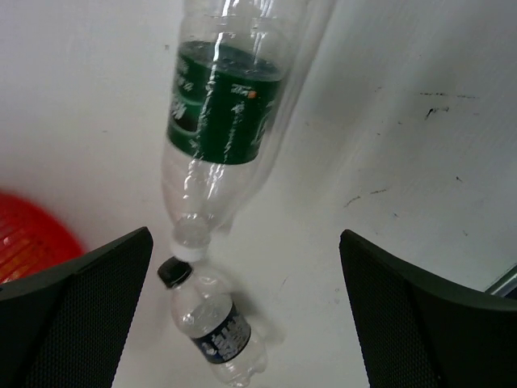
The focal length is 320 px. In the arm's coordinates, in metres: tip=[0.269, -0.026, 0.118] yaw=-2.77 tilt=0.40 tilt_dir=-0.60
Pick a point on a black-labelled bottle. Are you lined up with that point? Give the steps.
Black-labelled bottle: pixel (207, 315)
Going straight down, the gripper lands at: (285, 146)
Offset right in the picture ≈ -0.060 m
Offset up in the picture ≈ -0.161 m
Picture right, in the arm's axes = (cos(yaw), sin(yaw)) = (cos(-2.77), sin(-2.77)) = (-0.932, -0.363)
Picture up, in the arm's axes = (-sin(yaw), cos(yaw)) = (0.363, -0.932)
Move = offset right × picture right + offset up × picture up = -0.060 × (-0.932, -0.363) + (-0.161) × (0.363, -0.932) = (-0.003, 0.172) m
Target = tip + move = (0.269, -0.026) + (-0.003, 0.172) = (0.266, 0.146) m
Distance to move = √((-0.003)² + 0.172²) = 0.172 m
Lined up (within 0.02 m)? 0.172 ≥ 0.02, so no
